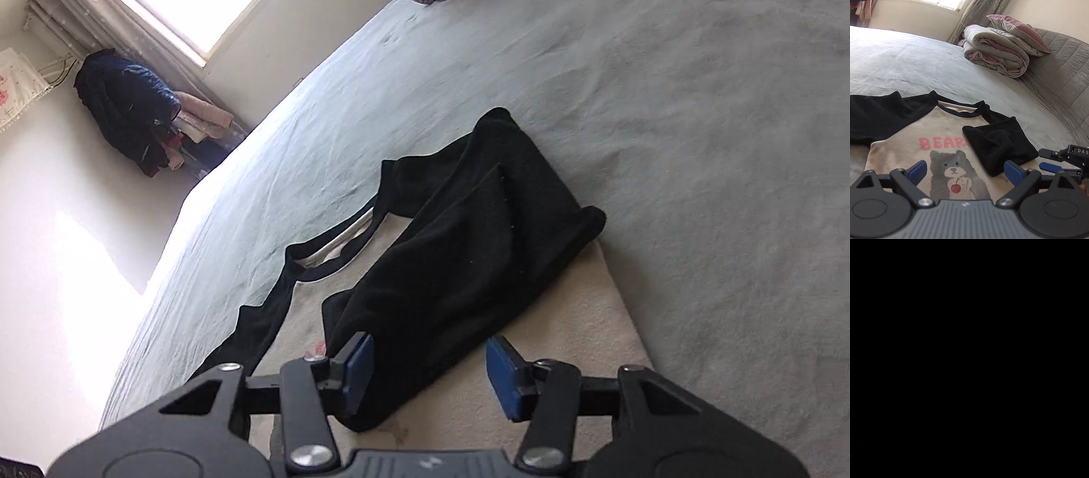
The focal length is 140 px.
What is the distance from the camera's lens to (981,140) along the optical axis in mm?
276

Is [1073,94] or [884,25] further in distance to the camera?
[884,25]

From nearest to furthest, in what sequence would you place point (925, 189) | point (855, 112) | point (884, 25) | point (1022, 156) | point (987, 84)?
point (925, 189) → point (855, 112) → point (1022, 156) → point (987, 84) → point (884, 25)

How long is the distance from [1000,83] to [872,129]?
695 millimetres

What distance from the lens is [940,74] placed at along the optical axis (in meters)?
0.502

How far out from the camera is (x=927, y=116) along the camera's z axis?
290 millimetres

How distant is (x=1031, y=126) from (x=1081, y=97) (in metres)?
0.531

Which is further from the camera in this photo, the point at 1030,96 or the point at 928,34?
the point at 928,34

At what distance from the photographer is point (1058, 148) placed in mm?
468

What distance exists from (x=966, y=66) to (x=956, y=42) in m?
1.578

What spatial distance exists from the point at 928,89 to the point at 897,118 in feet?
0.547

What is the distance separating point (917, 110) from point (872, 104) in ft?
0.339

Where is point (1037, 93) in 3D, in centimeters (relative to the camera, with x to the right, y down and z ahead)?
(50.5, -19.7, 92.4)

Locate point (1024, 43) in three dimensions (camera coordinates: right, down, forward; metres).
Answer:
(0.434, -0.605, 0.901)

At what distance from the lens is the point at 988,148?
0.270 metres

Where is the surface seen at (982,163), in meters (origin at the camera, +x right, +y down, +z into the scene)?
(0.024, 0.083, 0.249)

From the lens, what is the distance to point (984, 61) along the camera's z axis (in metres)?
0.920

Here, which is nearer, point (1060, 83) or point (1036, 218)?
point (1036, 218)

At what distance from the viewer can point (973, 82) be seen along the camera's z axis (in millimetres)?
573

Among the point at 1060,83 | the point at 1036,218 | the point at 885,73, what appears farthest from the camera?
the point at 1060,83

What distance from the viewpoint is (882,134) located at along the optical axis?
19.4 cm

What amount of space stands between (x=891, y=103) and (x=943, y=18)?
2.284 metres

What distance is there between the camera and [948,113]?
1.062ft
